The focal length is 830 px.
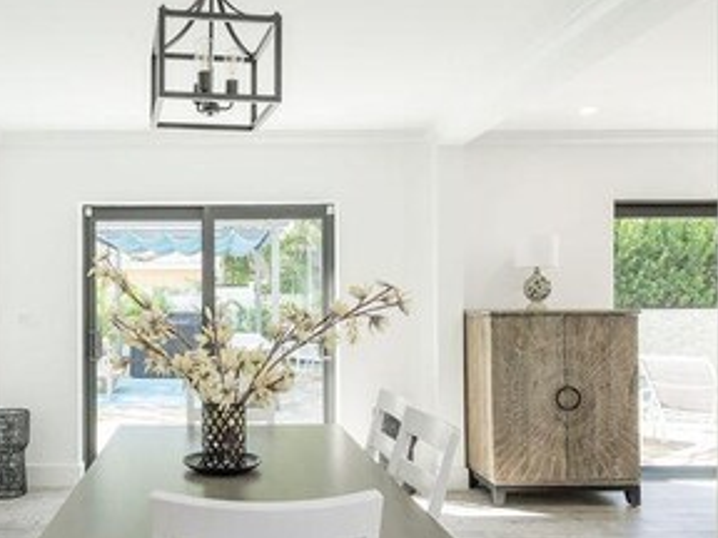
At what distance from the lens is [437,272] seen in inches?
232

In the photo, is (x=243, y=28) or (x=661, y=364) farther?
(x=661, y=364)

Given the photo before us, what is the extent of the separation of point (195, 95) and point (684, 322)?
5.37 meters

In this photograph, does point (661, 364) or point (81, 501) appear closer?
point (81, 501)

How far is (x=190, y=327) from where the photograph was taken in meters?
6.14

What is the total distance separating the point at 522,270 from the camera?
6.42 metres

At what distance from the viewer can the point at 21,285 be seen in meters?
5.59

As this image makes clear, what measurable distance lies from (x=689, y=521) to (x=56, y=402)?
411 cm

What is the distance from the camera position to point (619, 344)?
5.78m

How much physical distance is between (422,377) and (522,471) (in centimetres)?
92

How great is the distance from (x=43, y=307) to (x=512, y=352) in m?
3.21

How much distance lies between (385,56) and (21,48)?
5.84 feet

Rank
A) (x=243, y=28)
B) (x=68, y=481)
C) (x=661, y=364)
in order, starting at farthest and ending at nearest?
(x=661, y=364)
(x=68, y=481)
(x=243, y=28)

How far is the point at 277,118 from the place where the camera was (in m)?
5.60

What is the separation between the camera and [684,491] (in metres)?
6.16

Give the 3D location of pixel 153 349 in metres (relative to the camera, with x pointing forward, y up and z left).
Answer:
(2.44, -0.25, 0.62)

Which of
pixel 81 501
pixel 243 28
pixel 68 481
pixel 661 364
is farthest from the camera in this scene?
pixel 661 364

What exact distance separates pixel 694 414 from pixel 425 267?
96.9 inches

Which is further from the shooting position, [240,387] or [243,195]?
[243,195]

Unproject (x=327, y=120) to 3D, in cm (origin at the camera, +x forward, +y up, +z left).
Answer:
(568, 100, 23)

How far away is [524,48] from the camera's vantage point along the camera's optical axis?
4.22 metres

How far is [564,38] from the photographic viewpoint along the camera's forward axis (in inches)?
152

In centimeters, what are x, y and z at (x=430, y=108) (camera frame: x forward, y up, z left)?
(547, 101, -42)
